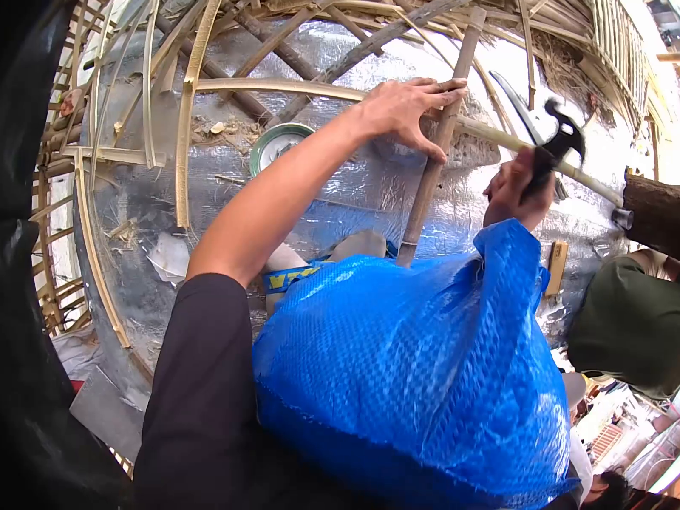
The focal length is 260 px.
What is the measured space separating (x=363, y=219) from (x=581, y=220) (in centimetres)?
65.7

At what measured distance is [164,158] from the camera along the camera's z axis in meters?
0.361

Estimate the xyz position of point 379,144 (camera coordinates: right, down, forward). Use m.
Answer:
(0.064, -0.187, 0.409)

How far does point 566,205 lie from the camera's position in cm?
50.4

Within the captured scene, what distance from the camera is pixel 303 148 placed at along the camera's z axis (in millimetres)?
271

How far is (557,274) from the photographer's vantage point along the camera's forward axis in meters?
0.543

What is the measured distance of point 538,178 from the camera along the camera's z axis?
0.649 feet

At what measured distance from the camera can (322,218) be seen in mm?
464

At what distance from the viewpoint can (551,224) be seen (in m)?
0.510

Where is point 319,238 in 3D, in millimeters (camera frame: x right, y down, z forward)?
(-38, -30, 474)

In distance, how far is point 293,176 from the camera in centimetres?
25.8

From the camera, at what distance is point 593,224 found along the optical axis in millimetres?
520

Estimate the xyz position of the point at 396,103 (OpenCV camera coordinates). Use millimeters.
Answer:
(69, -202, 299)
